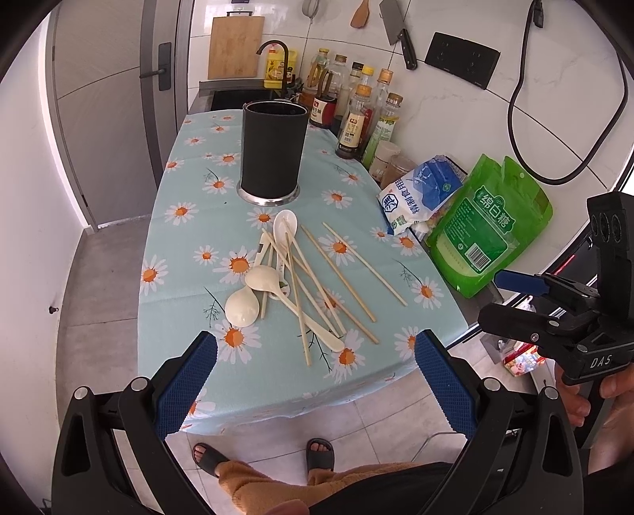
[request] What depth does the camera see pixel <430, 403> at?
[reply] 1071 mm
[request] Checking: how far is the black cylindrical utensil holder @ <274, 152> from my camera right now?
[reply] 343 mm
[request] camera to the green bag @ <489, 227> distance pls
[reply] 311 mm
[request] In terms of distance to the camera, which is greater: the blue-white bag @ <419, 194> or the daisy-print tablecloth @ <190, 237>?
[reply] The blue-white bag
